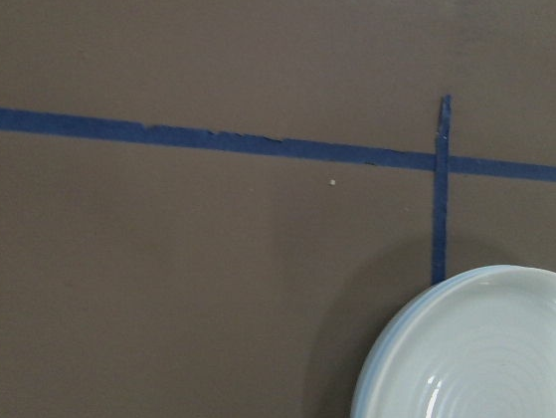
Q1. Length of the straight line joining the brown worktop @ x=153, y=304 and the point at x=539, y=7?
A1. approximately 31.1cm

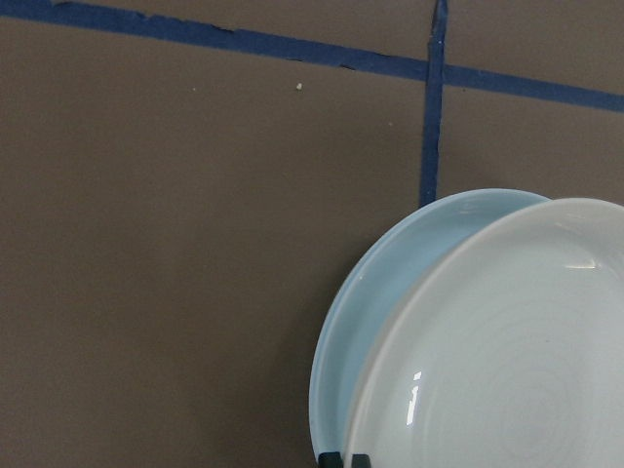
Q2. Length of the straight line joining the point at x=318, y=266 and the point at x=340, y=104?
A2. approximately 8.1cm

